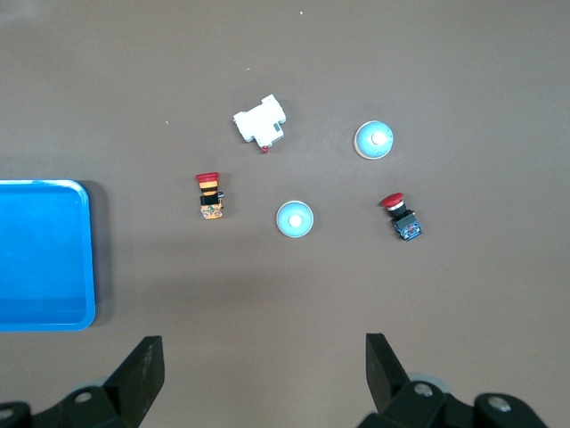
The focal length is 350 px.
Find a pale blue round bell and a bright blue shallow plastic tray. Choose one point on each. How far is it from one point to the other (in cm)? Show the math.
Pale blue round bell: at (375, 137), depth ≈ 56.4 cm
Bright blue shallow plastic tray: at (46, 260), depth ≈ 61.1 cm
Difference across the image ≈ 61.2 cm
Depth difference = 61.1 − 56.4 = 4.7 cm
Distance = √(difference across the image² + depth difference²) = √(61.2² + 4.7²) = 61.4 cm
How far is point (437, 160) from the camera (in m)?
0.59
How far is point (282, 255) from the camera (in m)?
0.61
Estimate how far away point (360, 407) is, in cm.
63.5
